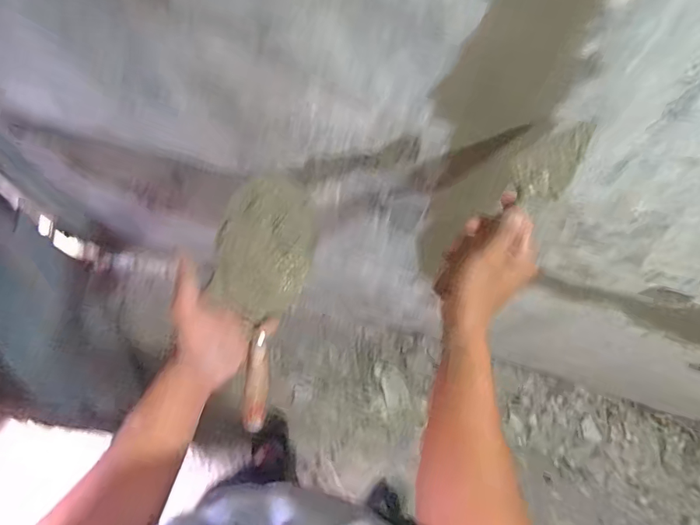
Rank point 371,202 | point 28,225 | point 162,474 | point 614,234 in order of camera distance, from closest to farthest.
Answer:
point 162,474, point 614,234, point 371,202, point 28,225

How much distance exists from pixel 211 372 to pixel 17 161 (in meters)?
1.062

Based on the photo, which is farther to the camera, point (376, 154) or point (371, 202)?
point (371, 202)

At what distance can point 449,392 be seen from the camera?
454mm

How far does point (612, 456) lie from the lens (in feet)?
4.497

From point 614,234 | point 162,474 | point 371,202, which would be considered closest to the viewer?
point 162,474

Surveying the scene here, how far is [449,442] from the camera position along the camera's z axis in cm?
43.8

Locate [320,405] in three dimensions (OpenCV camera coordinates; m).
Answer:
(-0.093, 0.458, 1.477)

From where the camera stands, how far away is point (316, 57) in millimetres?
572

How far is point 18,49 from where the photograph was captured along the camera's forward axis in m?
0.777

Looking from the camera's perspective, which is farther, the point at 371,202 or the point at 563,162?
the point at 371,202

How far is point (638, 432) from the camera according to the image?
1.386 m

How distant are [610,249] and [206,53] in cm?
67.4

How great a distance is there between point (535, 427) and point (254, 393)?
117.5 cm

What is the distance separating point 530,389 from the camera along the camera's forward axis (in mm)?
1445

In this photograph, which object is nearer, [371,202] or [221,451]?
[371,202]

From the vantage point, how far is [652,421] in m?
1.393

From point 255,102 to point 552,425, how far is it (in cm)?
126.9

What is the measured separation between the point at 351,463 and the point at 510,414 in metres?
0.516

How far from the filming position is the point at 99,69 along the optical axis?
0.758 meters

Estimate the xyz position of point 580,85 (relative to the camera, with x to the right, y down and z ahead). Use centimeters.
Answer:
(23.8, -18.3, 47.8)

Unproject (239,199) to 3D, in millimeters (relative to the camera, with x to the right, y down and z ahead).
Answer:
(-126, -72, 524)

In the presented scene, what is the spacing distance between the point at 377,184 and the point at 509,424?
1006 millimetres
